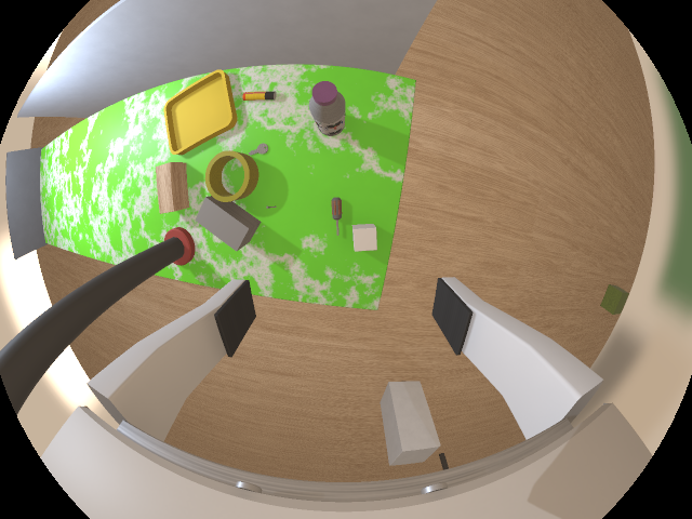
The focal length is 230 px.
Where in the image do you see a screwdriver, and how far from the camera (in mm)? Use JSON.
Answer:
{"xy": [336, 211], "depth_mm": 408}

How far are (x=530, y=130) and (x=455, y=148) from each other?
0.589 m

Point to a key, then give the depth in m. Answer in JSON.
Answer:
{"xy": [260, 149], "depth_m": 0.377}

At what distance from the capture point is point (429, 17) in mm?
658

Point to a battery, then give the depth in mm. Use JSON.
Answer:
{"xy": [260, 96], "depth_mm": 328}

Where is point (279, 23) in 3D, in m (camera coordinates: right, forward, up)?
(-0.165, 0.325, 0.588)

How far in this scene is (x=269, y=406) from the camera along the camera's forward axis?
154.9 centimetres

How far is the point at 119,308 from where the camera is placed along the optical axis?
1245 millimetres

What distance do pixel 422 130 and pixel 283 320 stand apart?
4.076 feet

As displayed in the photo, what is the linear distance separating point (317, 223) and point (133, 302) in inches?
72.99

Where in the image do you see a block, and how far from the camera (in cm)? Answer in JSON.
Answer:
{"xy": [364, 237], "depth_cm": 40.0}

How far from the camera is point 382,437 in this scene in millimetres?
1762

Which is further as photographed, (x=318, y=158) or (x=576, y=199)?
(x=576, y=199)

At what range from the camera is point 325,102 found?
0.219 meters

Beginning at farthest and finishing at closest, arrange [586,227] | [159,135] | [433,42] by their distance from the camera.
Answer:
1. [586,227]
2. [433,42]
3. [159,135]

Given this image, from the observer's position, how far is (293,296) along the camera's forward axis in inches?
19.12

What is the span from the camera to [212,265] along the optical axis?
1.504ft

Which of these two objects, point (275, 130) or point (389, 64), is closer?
point (275, 130)

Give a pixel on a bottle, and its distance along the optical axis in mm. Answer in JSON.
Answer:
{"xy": [328, 109], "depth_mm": 244}

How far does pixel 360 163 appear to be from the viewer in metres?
0.395

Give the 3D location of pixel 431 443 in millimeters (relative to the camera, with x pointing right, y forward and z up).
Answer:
(497, 940, -1066)

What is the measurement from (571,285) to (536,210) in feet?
3.007
